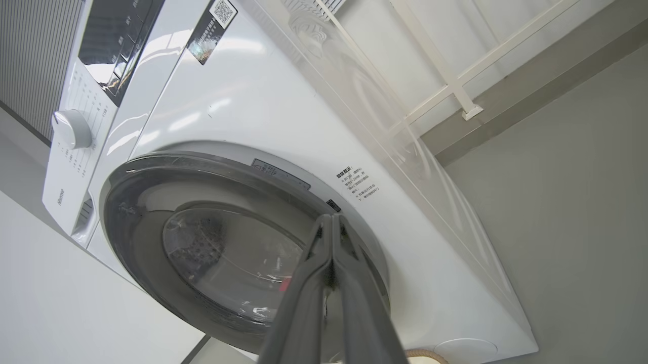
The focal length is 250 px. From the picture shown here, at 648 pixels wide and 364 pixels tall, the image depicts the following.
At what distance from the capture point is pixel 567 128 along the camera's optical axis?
676 mm

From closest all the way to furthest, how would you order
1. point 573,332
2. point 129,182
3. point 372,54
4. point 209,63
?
point 209,63 → point 129,182 → point 573,332 → point 372,54

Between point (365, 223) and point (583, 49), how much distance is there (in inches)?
40.60

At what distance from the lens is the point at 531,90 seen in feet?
2.689

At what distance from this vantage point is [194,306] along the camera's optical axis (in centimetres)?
49.7

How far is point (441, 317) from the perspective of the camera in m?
0.390

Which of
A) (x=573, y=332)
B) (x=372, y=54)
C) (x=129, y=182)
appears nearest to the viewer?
(x=129, y=182)

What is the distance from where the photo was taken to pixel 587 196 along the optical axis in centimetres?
52.2

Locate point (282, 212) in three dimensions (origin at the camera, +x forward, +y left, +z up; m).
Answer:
(0.277, 0.045, -0.034)

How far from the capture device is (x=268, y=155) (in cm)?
29.2

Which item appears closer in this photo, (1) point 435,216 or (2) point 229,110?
(2) point 229,110

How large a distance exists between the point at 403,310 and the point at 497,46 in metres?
1.005

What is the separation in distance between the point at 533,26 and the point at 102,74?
120.0cm

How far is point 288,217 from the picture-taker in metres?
0.279

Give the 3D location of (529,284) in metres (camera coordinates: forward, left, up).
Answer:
(0.495, -0.431, -0.215)

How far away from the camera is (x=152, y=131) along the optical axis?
301mm

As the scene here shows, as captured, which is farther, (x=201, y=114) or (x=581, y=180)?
(x=581, y=180)

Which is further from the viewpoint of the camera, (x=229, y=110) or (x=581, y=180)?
(x=581, y=180)

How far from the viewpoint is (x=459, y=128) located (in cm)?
96.5

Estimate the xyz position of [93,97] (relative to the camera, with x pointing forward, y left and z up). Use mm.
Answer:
(301, 291, 107)

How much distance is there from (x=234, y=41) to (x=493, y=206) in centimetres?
75.7

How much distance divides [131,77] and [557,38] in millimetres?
1333

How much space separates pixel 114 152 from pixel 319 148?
293mm
